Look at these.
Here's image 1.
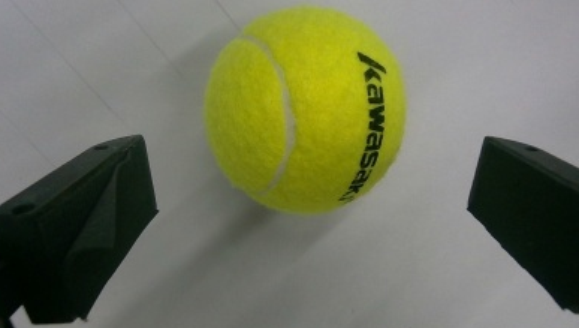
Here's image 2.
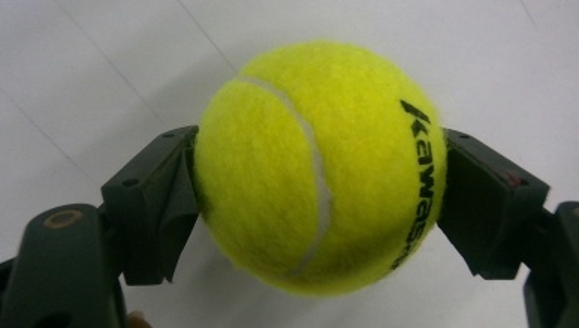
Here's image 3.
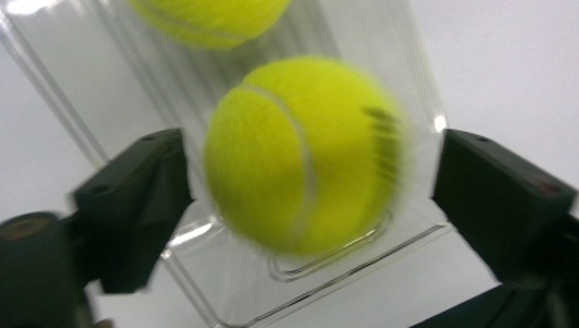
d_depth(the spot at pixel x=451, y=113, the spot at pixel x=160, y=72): 2.4 cm.
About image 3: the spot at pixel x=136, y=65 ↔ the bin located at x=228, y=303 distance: 14.2 cm.
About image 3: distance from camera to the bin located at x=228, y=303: 19.6 cm.
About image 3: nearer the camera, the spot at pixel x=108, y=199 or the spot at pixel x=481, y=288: The spot at pixel x=108, y=199.
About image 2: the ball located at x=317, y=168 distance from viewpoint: 5.8 cm.
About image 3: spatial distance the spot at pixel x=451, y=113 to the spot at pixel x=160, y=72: 15.5 cm.
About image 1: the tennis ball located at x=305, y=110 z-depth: 8.3 cm.
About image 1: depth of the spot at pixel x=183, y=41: 13.6 cm.
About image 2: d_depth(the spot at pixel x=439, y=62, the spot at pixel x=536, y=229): 7.4 cm.
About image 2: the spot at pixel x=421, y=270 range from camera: 13.9 cm.
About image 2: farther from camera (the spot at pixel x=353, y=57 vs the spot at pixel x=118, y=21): The spot at pixel x=118, y=21.
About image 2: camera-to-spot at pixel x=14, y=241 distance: 10.6 cm.
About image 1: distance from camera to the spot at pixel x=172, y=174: 13.8 cm.
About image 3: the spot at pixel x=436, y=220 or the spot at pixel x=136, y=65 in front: The spot at pixel x=136, y=65.
